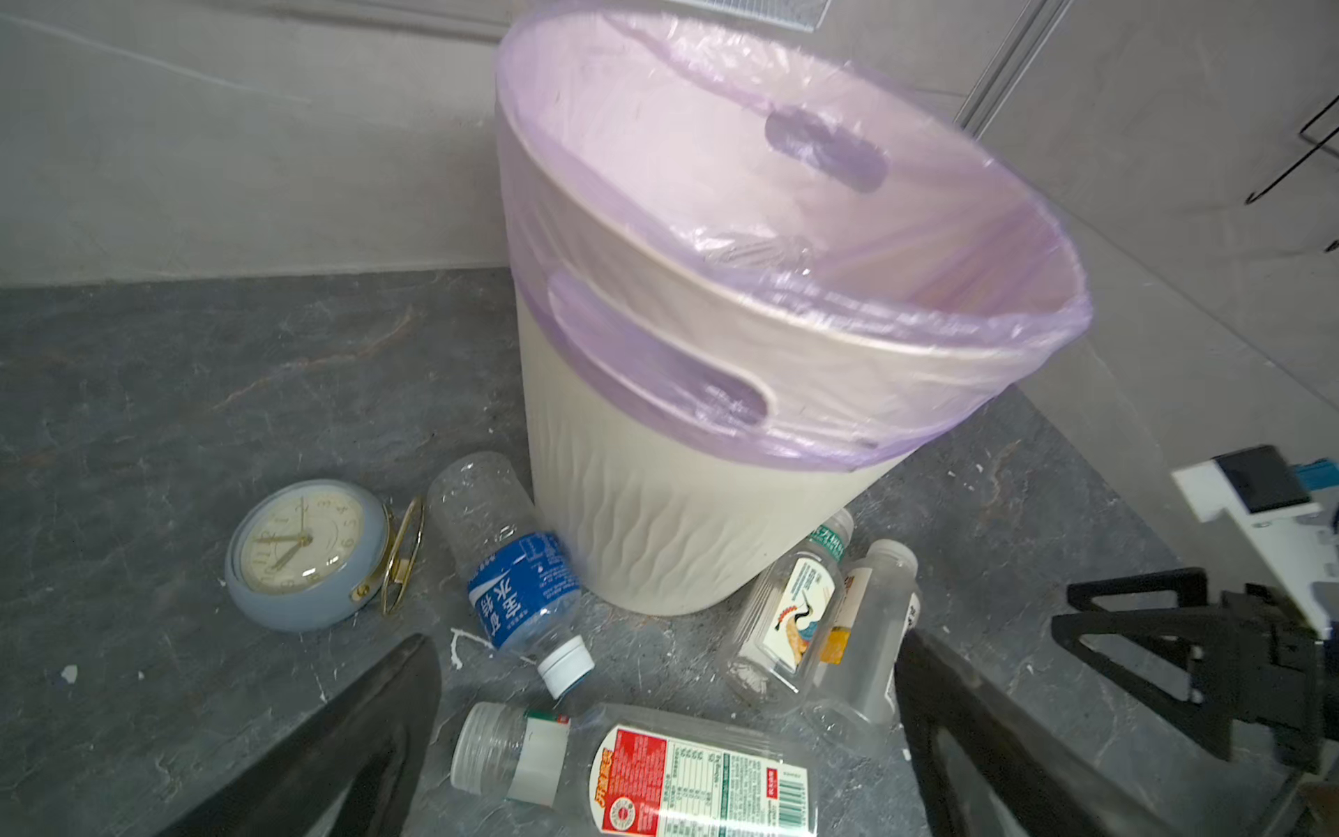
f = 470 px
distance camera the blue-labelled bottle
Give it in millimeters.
approximately 299 mm
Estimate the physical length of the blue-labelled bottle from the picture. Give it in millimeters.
approximately 160 mm
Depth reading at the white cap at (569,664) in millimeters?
approximately 290 mm
